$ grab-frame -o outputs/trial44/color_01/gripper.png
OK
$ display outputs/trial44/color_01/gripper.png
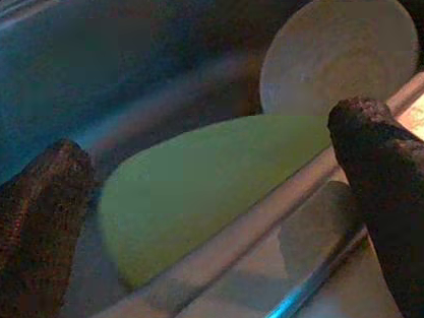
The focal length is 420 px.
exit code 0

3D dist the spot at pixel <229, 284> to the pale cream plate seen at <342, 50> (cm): 25.5
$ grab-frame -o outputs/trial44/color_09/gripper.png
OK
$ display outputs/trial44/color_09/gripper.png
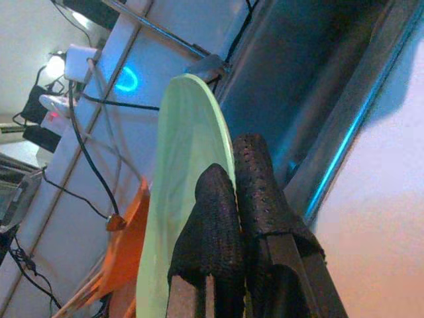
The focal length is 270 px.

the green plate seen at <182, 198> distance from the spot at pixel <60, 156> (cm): 45.0
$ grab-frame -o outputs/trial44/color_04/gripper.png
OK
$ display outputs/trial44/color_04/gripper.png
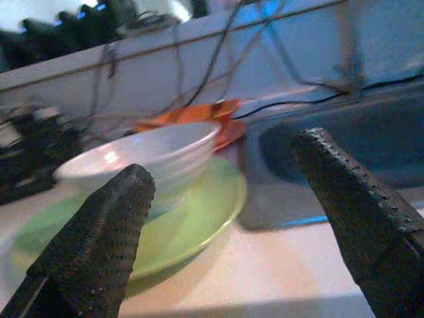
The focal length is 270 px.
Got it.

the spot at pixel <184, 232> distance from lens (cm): 23.3
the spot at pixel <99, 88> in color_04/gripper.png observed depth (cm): 67.4
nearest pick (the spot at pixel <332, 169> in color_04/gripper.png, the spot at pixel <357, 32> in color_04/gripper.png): spot at pixel <332, 169> in color_04/gripper.png
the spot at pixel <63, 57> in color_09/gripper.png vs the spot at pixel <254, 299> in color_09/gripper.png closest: spot at pixel <254, 299> in color_09/gripper.png
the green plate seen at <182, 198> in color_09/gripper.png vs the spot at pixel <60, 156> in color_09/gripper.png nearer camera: green plate seen at <182, 198> in color_09/gripper.png
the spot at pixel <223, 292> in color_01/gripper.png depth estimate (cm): 10.1
